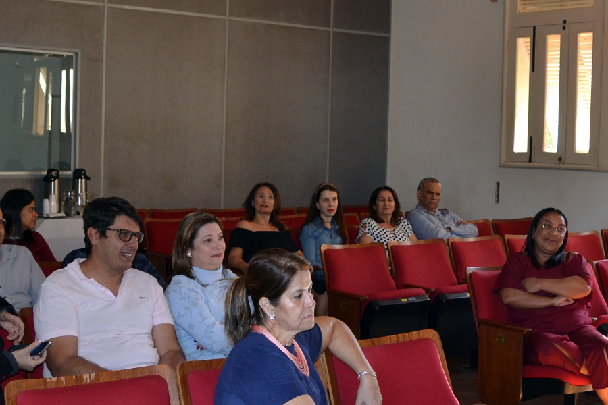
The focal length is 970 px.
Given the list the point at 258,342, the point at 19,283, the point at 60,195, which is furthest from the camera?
the point at 60,195

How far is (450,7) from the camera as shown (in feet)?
32.9

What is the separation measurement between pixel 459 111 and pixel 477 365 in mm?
5078

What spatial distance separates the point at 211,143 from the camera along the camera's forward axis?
9.64m

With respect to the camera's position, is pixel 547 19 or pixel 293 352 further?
pixel 547 19

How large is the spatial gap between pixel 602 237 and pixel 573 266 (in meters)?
2.79

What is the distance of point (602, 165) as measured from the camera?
8.62 meters

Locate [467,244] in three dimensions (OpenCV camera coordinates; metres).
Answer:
(1.12, 0.29, 6.64)

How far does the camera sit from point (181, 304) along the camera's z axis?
12.8ft

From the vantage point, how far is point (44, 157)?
8.82 metres

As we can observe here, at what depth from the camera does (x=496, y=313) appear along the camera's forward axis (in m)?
5.26

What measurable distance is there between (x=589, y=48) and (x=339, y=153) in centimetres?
296

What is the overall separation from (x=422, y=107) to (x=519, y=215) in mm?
1774

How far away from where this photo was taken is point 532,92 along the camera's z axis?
9.24 meters

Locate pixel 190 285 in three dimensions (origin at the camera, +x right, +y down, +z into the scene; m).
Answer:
(-0.45, 0.33, 3.89)

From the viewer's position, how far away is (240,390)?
8.84 feet

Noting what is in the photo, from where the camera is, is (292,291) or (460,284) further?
(460,284)

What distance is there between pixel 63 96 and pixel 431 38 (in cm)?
388

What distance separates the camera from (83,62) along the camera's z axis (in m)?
8.84

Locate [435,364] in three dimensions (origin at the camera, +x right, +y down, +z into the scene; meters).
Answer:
(0.46, 0.57, 3.41)

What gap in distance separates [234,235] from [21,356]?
3.23 metres

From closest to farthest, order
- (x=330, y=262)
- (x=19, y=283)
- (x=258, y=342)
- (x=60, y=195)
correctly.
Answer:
1. (x=258, y=342)
2. (x=19, y=283)
3. (x=330, y=262)
4. (x=60, y=195)
